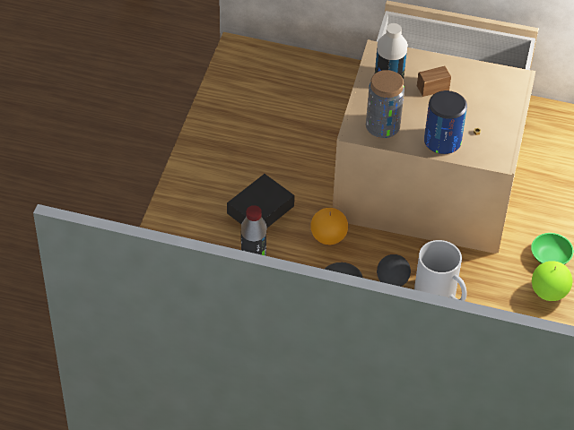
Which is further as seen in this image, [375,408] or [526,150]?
[526,150]

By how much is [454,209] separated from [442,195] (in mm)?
43

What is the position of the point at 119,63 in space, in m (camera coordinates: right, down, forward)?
(-0.506, -0.460, 4.758)

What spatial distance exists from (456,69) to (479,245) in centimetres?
36.4

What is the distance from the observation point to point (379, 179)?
315.1cm

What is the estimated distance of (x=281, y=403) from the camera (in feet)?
9.263

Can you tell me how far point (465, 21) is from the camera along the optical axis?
334.4cm

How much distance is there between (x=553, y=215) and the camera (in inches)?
130.14

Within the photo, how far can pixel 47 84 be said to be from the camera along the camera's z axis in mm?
4694

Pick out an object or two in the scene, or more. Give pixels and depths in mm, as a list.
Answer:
- bowl (552,248): 3244 mm
- jar (385,104): 3019 mm

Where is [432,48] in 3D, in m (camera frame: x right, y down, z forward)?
(0.316, -0.361, 3.416)

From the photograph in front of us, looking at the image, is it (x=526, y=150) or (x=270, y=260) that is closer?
(x=270, y=260)

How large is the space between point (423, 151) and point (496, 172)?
14.7cm

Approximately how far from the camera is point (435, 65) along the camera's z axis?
10.601ft

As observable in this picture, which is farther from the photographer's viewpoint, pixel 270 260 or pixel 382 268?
pixel 382 268

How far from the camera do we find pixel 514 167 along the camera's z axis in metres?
3.058

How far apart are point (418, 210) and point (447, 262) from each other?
0.125 metres

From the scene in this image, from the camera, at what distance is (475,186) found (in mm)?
3097
